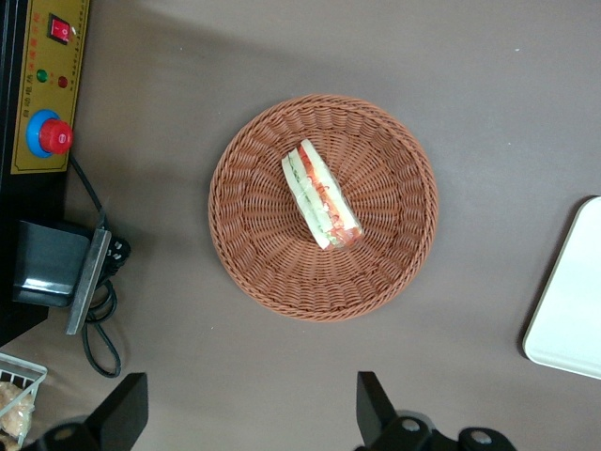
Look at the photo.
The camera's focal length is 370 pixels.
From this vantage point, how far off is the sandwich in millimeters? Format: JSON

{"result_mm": 453}

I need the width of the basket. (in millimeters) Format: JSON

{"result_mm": 297}

